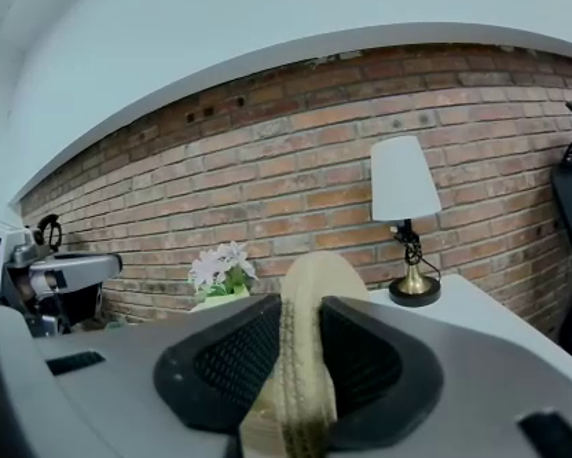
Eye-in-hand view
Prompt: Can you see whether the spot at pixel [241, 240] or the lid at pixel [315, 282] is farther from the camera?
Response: The spot at pixel [241, 240] is deeper.

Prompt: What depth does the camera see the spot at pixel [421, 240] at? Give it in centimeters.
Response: Depth: 53.0 cm.

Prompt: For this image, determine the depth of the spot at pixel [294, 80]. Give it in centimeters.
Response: That's 52.7 cm.

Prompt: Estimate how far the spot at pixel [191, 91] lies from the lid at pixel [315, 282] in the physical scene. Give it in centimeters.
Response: About 69.6 cm.

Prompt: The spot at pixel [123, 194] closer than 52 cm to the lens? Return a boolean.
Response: False

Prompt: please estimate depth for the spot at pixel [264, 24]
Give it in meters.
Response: It's 0.382 m away.

